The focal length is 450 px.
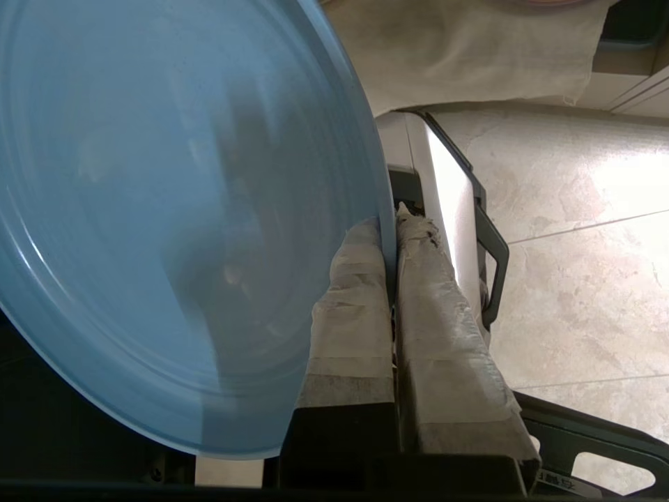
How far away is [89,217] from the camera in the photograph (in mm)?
191

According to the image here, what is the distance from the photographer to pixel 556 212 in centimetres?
90.0

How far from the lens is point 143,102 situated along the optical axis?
16.0 centimetres

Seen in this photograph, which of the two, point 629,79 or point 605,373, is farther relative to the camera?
point 605,373

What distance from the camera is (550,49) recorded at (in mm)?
467

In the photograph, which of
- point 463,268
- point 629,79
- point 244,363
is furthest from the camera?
point 463,268

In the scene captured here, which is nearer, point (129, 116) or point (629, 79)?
point (129, 116)

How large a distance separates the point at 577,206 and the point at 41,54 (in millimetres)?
937

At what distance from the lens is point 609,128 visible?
2.734ft

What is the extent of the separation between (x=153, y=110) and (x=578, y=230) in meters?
0.919

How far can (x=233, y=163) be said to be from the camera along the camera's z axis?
159 mm

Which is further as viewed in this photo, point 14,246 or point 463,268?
point 463,268

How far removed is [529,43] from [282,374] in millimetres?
457

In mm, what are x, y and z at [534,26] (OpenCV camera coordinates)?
(200, -225, 438)

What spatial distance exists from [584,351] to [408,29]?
772mm

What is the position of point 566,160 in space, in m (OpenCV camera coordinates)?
(0.465, -0.183, 0.876)

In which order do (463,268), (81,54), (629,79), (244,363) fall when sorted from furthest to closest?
(463,268), (629,79), (244,363), (81,54)

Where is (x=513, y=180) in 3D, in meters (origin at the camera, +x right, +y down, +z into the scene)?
(0.376, -0.149, 0.924)

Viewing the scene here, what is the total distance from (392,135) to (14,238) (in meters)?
0.630

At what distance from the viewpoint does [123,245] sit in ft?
0.639

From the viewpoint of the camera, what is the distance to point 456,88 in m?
0.569

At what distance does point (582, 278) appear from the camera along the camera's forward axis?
2.948ft

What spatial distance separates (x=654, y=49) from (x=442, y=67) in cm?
22.0
